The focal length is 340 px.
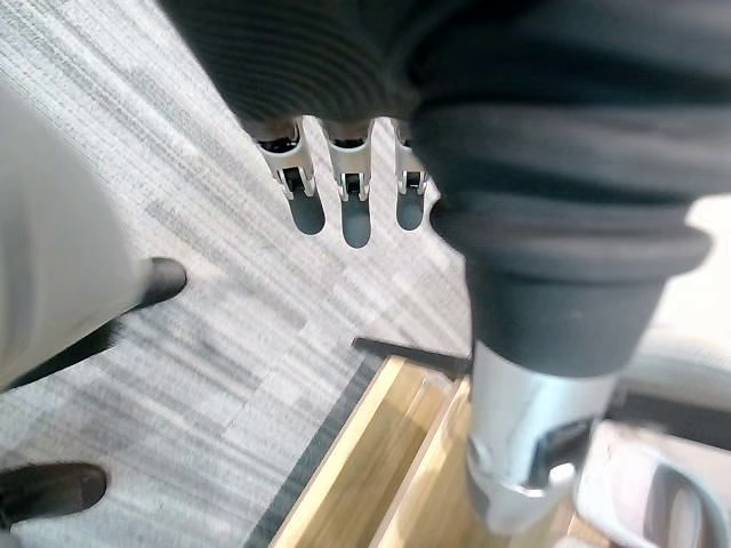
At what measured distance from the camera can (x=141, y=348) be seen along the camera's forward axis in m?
0.508

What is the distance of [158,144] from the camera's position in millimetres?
513

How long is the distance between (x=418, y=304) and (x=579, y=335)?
2.387 ft

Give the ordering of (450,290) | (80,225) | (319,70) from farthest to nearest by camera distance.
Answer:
(450,290) > (80,225) > (319,70)

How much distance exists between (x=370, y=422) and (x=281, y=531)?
0.202m

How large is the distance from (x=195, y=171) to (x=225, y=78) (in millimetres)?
552

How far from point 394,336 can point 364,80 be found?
27.69 inches

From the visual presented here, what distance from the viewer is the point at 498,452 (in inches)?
2.93

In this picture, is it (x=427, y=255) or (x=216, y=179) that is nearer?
(x=216, y=179)

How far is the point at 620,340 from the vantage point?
0.197 feet

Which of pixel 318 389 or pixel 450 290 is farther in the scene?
pixel 450 290

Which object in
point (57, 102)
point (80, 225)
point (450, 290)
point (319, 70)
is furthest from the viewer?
point (450, 290)

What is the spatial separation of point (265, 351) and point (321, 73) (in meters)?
0.588

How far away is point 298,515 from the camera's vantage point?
0.519m

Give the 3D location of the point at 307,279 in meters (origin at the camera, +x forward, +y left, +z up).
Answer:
(0.639, 0.126, 0.008)

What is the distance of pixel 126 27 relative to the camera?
49.2cm

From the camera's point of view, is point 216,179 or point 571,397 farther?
point 216,179

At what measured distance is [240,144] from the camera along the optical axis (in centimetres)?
57.5

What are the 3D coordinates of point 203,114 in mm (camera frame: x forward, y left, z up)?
(546, 272, 268)

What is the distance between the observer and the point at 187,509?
1.762ft

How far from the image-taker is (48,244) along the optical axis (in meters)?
0.149

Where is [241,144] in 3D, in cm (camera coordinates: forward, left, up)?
(57.6, 22.4, 23.3)

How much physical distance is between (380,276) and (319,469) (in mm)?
375
